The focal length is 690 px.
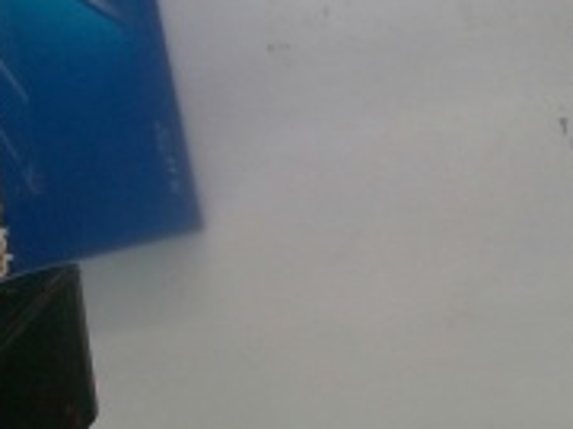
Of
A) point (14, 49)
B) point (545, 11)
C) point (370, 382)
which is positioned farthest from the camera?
point (370, 382)

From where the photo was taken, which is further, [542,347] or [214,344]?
[214,344]

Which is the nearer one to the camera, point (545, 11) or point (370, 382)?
point (545, 11)

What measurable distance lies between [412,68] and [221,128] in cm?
9.8

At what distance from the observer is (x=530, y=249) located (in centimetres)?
32.5

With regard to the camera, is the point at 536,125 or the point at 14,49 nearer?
the point at 14,49

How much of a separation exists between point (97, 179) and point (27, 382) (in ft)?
0.602

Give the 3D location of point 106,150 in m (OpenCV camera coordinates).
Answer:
(-0.068, -0.024, 0.268)

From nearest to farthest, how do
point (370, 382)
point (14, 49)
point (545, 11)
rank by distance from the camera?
1. point (14, 49)
2. point (545, 11)
3. point (370, 382)

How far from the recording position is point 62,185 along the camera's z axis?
0.232 meters

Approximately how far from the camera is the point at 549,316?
32.5cm

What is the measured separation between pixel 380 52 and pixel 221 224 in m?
0.115

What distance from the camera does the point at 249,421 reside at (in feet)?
1.176

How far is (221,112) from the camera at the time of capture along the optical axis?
350 mm

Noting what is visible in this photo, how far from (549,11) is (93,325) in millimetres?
276

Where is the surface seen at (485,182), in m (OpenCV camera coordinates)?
(0.095, -0.015, 0.327)

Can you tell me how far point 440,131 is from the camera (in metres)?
0.329

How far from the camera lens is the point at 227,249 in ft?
1.162

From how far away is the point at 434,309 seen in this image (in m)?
0.336

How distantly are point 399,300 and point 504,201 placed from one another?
0.070 m

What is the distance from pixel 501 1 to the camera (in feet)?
1.050

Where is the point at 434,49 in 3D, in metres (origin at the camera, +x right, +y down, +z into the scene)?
(0.070, -0.078, 0.327)

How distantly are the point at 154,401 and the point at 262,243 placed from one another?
0.345 feet
